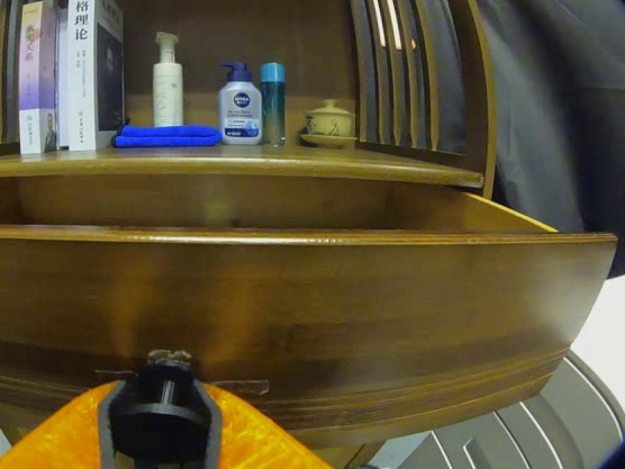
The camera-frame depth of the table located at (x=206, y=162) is 26.5 centimetres.
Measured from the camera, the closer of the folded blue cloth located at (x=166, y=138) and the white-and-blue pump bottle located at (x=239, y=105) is the folded blue cloth.
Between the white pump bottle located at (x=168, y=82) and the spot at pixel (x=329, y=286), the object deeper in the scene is the white pump bottle located at (x=168, y=82).
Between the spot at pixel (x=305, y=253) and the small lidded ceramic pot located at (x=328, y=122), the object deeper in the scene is the small lidded ceramic pot located at (x=328, y=122).
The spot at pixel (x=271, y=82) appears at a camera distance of 49.6 centimetres.
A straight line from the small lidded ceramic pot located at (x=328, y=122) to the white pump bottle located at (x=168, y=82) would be 24.3 centimetres long.
